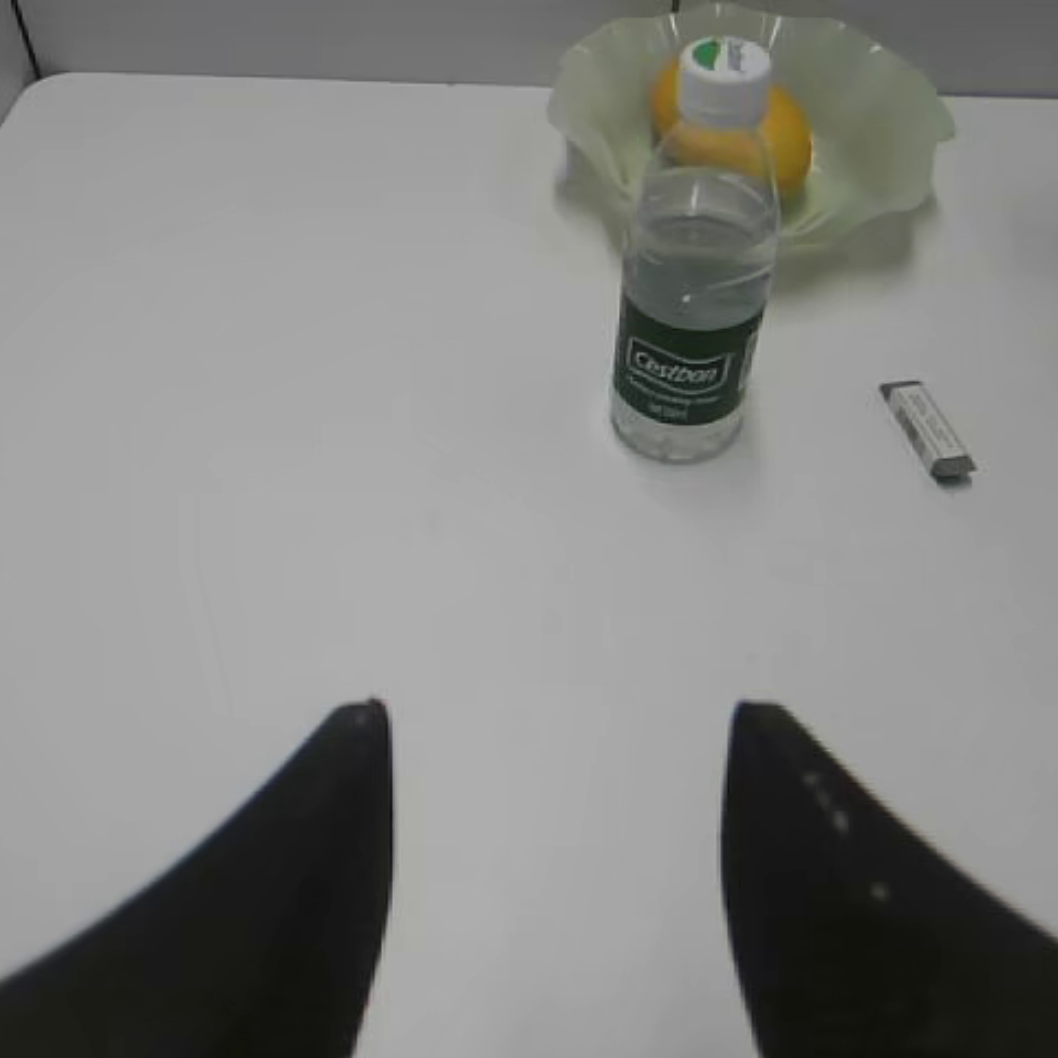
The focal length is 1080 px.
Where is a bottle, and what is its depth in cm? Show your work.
Position in the image: (704, 230)
Edges: (630, 234), (772, 264)
Apparent size = √((772 − 630)² + (264 − 234)²) = 145 px
Actual size ≈ 5.5 cm
Distance from the camera = focal length × actual size / apparent size = 1080 × 5.5 / 145 = 41.0 cm
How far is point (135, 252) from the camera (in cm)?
56.3
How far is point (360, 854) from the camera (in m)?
0.10
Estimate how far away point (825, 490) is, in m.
0.47
